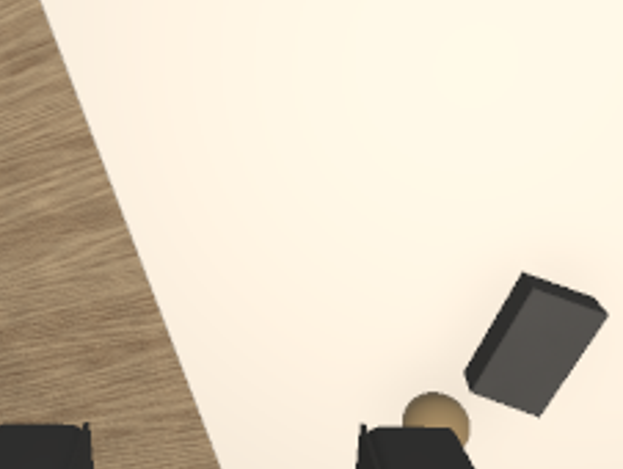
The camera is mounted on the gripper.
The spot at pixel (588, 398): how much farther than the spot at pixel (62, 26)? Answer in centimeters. 7.5 centimetres
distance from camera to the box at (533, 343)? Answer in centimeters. 39.1 centimetres
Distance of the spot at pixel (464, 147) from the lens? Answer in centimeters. 37.7 centimetres
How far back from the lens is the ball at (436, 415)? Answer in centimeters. 40.2 centimetres
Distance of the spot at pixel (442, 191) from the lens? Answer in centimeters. 38.6 centimetres
